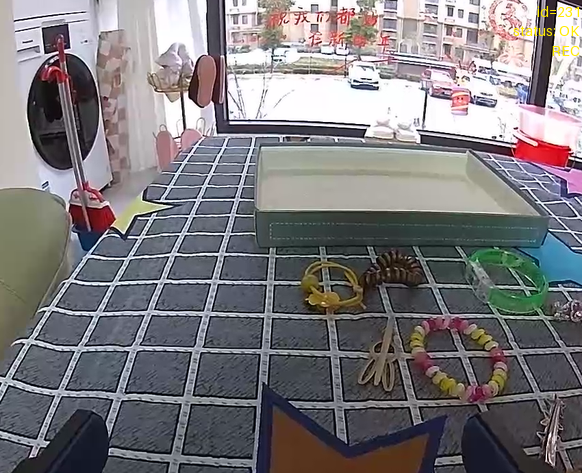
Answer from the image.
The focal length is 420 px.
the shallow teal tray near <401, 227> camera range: 36.2 centimeters
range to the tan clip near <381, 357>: 24.7 centimeters
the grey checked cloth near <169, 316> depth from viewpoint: 28.4 centimeters
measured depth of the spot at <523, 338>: 26.3 centimeters
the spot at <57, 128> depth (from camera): 146.4 centimeters
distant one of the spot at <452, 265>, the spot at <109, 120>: the spot at <109, 120>
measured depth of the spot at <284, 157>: 53.5 centimeters
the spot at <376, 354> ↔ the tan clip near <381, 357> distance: 0.5 centimeters
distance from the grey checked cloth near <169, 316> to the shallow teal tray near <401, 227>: 20.8 centimeters
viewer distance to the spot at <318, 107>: 223.2 centimeters
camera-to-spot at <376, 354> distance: 25.2 centimeters
